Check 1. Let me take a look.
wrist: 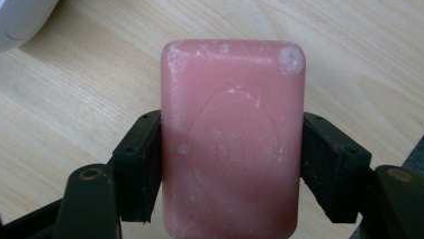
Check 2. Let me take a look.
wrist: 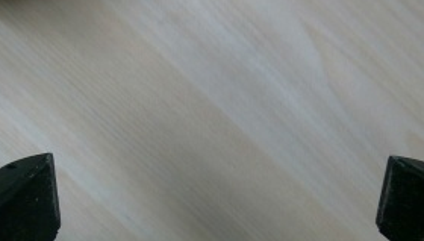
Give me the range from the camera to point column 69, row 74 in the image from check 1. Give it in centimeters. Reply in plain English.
The camera depth at point column 69, row 74 in the image from check 1 is 16.7 cm.
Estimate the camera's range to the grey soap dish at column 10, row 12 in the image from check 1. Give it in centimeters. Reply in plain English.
The distance from the camera to the grey soap dish at column 10, row 12 in the image from check 1 comes out to 11.5 cm.
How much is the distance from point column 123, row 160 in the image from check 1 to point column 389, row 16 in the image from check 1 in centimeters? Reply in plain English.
Going straight from point column 123, row 160 in the image from check 1 to point column 389, row 16 in the image from check 1 covers 18.7 cm.
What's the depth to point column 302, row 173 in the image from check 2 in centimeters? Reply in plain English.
The camera depth at point column 302, row 173 in the image from check 2 is 18.7 cm.
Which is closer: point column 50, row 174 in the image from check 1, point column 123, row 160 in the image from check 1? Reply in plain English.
Looking at point column 50, row 174 in the image from check 1 and point column 123, row 160 in the image from check 1, the camera sits closer to point column 123, row 160 in the image from check 1.
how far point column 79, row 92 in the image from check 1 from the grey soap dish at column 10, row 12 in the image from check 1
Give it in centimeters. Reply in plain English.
The direct distance between point column 79, row 92 in the image from check 1 and the grey soap dish at column 10, row 12 in the image from check 1 works out to 6.3 cm.
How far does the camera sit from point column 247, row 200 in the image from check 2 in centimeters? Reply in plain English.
Measured from the camera, point column 247, row 200 in the image from check 2 is 18.1 cm away.
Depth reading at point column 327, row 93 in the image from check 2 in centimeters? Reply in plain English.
Point column 327, row 93 in the image from check 2 lies at roughly 19.4 cm from the camera.
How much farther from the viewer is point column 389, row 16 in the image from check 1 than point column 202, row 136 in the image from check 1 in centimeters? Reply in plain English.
From the viewpoint, point column 389, row 16 in the image from check 1 is farther than point column 202, row 136 in the image from check 1 by approximately 7.8 cm.
